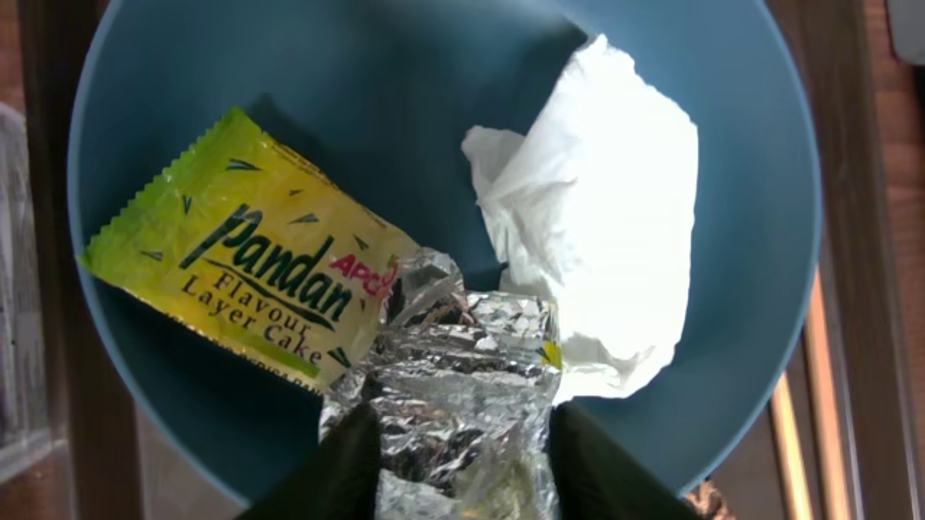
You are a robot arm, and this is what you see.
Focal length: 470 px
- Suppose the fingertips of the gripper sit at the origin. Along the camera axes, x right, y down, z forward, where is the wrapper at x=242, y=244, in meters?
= (-0.058, -0.038, 0.027)
